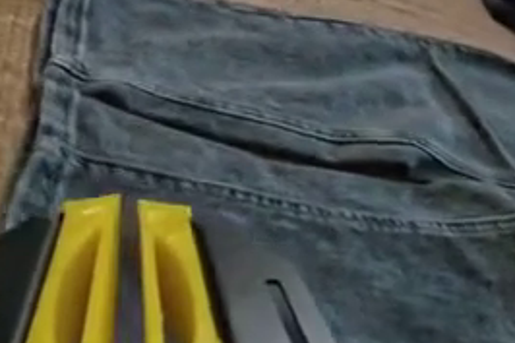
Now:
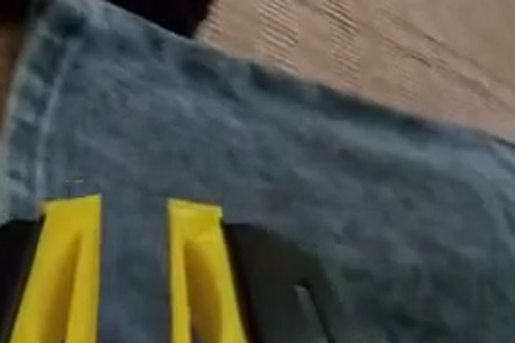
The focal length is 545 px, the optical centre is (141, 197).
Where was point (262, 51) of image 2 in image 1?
out of view
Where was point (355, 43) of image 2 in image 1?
out of view
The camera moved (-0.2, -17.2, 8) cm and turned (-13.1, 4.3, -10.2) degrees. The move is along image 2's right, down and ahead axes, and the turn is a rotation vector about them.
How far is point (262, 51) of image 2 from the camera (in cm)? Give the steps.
Match in image 1: out of view, so can't triangulate
Depth by eye ~ 31.6 cm
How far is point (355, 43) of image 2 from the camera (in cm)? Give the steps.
Match in image 1: out of view, so can't triangulate
Depth by eye ~ 36.7 cm
